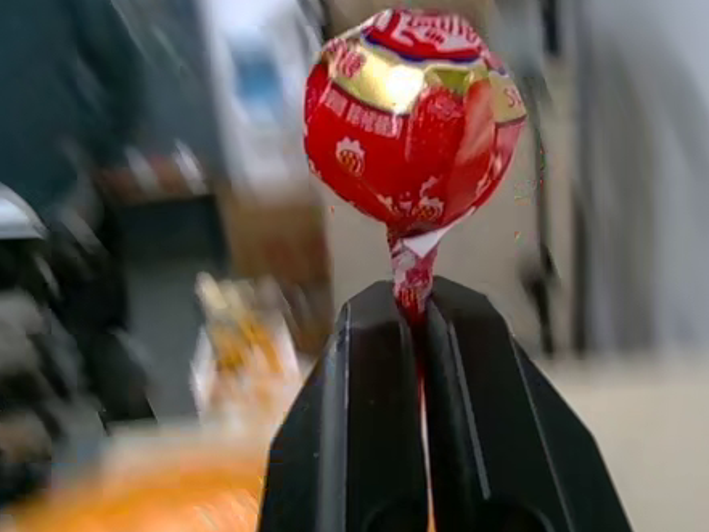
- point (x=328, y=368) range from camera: 75 millimetres
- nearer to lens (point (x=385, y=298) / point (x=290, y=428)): point (x=290, y=428)
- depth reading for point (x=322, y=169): 85 millimetres
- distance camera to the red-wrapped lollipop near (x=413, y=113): 77 millimetres
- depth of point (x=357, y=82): 81 millimetres
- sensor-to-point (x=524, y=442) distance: 64 millimetres
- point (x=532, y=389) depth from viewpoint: 70 millimetres
